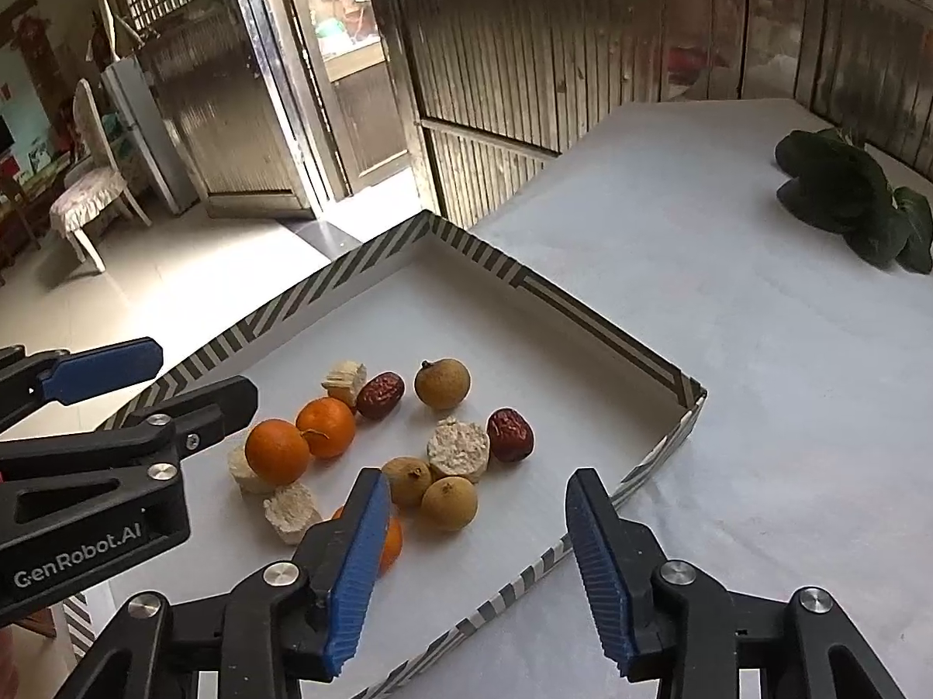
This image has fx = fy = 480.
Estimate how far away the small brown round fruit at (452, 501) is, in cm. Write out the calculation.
Actual size ≈ 2.5 cm
Edge pixels: (431, 523), (471, 483)
Apparent size = √((471 − 431)² + (523 − 483)²) = 57 px
Distance from the camera = focal length × actual size / apparent size = 480 × 2.5 / 57 = 21.1 cm
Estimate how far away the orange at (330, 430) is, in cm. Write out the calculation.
Actual size ≈ 3.0 cm
Edge pixels: (314, 400), (342, 452)
Apparent size = √((342 − 314)² + (452 − 400)²) = 59 px
Distance from the camera = focal length × actual size / apparent size = 480 × 3.0 / 59 = 24.4 cm
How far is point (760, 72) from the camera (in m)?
0.44
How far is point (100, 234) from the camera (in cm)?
238.5
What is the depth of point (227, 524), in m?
0.22
